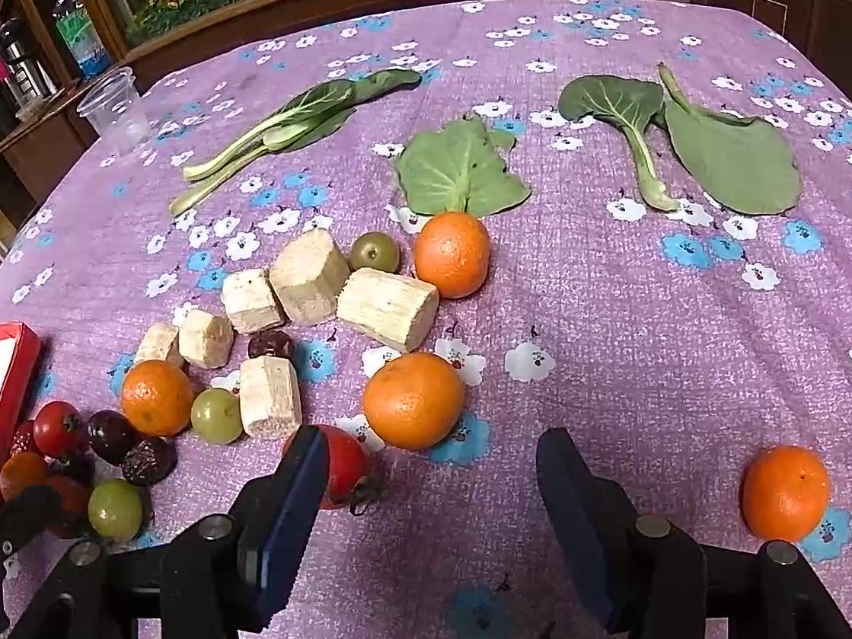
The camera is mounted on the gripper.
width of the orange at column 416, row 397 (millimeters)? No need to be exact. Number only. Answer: 35
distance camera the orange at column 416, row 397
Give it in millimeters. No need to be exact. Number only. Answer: 154
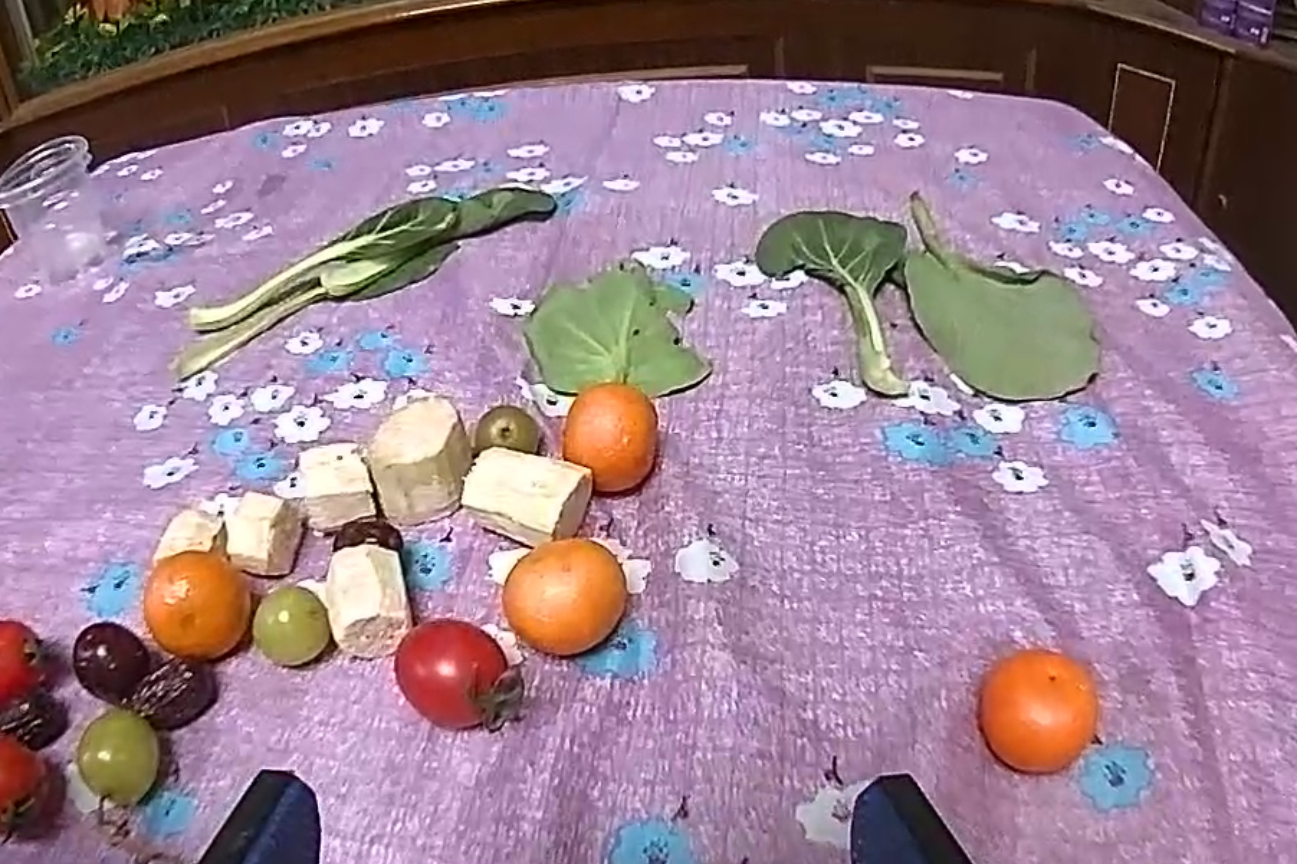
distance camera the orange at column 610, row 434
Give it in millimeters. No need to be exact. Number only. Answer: 288
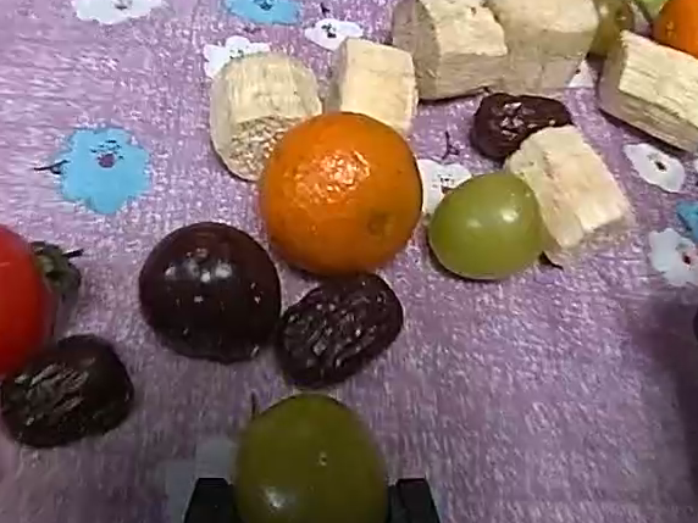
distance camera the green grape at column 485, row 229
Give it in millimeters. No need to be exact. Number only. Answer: 163
